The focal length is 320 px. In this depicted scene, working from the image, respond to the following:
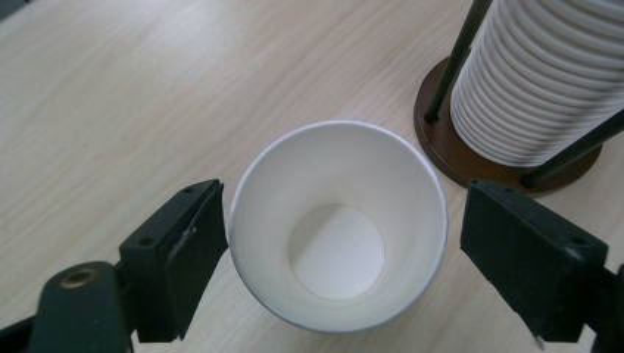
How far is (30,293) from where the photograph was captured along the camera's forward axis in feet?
0.597

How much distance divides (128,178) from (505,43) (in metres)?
0.219

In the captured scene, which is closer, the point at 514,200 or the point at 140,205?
the point at 514,200

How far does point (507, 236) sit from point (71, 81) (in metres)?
0.294

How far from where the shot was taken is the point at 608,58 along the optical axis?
0.106 meters

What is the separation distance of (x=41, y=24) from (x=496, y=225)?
0.357 m

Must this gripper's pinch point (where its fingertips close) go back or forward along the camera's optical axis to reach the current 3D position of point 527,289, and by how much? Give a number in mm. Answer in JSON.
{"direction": "back", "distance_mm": 43}

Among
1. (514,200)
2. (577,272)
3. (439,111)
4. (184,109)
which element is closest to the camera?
(577,272)

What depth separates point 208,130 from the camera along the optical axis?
0.215 meters

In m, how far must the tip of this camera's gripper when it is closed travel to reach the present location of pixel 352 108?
0.116

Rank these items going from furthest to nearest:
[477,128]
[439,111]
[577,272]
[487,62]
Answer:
[439,111]
[477,128]
[487,62]
[577,272]

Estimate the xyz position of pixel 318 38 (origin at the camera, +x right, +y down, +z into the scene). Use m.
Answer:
(0.005, -0.104, 0.240)

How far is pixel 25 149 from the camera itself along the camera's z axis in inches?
8.61

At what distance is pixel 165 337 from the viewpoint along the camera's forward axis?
6.7 centimetres

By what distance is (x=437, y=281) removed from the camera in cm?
17.1

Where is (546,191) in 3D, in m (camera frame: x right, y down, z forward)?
(0.130, 0.008, 0.175)

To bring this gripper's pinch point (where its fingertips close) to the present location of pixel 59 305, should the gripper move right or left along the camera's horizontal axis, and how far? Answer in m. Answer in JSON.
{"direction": "left", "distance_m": 0.053}

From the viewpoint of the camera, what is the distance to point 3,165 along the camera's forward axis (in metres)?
0.215

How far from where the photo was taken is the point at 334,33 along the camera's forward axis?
24.1 centimetres

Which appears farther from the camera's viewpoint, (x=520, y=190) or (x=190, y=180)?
(x=190, y=180)

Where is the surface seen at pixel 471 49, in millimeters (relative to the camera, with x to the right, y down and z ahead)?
(88, -71, 176)

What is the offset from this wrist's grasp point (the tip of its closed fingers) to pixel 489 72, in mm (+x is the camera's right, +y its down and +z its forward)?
(71, -55, 31)

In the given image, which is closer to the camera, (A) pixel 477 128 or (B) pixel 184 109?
(A) pixel 477 128

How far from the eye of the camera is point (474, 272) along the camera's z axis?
0.171 meters

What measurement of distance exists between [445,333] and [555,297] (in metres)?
0.114

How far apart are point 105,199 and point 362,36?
21.1 centimetres

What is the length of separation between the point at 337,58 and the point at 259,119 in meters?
0.074
